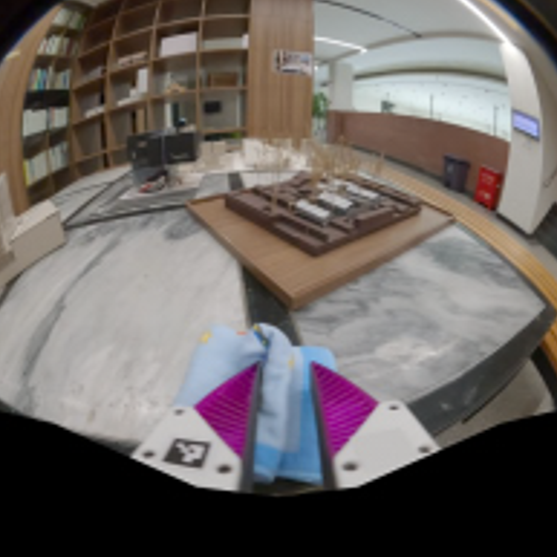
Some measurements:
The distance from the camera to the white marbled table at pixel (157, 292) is 31.9 centimetres.
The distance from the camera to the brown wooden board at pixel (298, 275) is 34.5 centimetres.
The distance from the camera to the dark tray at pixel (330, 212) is 45.0 centimetres.
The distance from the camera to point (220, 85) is 235.5 centimetres.
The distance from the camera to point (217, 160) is 107.0 centimetres.
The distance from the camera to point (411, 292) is 32.6 centimetres.
